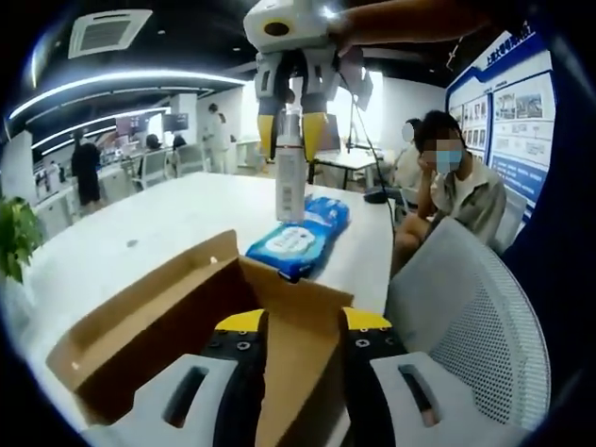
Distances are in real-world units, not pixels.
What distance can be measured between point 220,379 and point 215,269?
19.8 cm

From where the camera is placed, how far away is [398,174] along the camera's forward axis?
1.679 m

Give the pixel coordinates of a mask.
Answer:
(449,160)

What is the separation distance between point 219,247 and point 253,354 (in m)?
0.235

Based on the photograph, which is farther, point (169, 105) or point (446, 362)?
point (169, 105)

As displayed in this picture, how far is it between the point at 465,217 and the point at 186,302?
34.98 inches

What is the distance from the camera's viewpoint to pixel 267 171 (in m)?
4.493

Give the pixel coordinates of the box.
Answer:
[147,319]

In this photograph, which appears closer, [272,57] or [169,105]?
[272,57]

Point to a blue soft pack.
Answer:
(298,239)

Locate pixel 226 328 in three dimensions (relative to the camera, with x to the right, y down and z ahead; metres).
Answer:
(-0.033, 0.049, 0.079)

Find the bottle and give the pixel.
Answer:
[289, 191]

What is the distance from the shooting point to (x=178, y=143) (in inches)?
97.34

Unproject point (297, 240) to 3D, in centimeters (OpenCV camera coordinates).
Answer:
(-0.1, 3.4, 38.4)

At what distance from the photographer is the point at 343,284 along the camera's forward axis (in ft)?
1.081

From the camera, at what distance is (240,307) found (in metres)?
0.261

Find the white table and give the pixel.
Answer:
[164, 214]

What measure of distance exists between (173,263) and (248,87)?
5.818 metres

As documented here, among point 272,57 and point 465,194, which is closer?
point 272,57

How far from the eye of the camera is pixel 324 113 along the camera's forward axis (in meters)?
0.170

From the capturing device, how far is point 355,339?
75mm

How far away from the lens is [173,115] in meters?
2.751
